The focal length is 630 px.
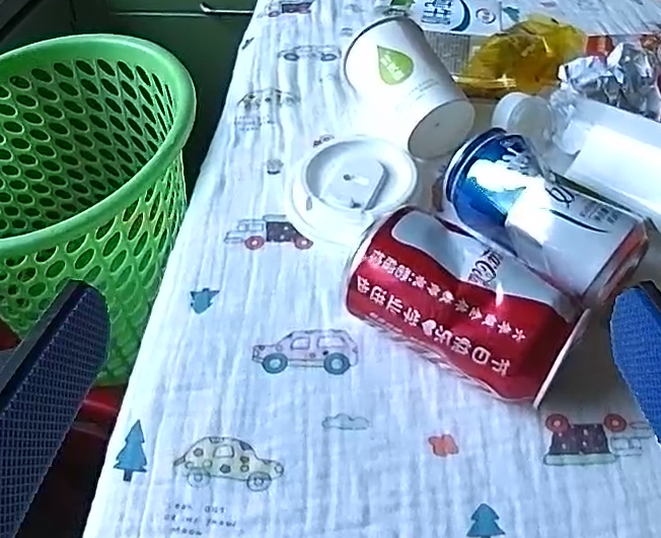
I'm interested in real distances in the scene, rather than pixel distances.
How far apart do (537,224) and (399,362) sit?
100 millimetres

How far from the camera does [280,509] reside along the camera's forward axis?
0.28 m

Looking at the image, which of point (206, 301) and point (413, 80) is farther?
point (413, 80)

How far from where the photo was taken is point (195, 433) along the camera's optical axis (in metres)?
0.30

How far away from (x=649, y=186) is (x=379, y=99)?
186 mm

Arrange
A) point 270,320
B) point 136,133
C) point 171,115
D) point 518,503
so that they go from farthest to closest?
point 136,133 → point 171,115 → point 270,320 → point 518,503

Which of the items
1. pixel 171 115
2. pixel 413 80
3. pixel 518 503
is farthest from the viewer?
pixel 171 115

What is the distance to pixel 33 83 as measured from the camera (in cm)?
53.4

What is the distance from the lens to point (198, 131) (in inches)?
38.07

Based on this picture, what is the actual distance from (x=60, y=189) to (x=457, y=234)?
470mm

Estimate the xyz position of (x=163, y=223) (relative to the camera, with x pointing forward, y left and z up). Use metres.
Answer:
(0.466, 0.127, 0.031)

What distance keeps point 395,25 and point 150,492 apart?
33.0cm

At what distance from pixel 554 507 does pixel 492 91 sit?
30.8 centimetres

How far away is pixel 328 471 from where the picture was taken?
11.38 inches

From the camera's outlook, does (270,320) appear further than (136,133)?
No

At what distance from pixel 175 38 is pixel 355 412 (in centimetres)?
70.6

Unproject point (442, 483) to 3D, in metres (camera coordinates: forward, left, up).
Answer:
(0.282, -0.050, -0.104)

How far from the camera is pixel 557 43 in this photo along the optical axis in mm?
430

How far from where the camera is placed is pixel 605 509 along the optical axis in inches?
10.37

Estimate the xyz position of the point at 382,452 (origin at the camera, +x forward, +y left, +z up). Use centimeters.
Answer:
(29.4, -2.4, -9.0)

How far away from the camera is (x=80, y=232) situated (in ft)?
1.22

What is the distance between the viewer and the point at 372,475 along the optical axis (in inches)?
11.30

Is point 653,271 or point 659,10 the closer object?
point 653,271
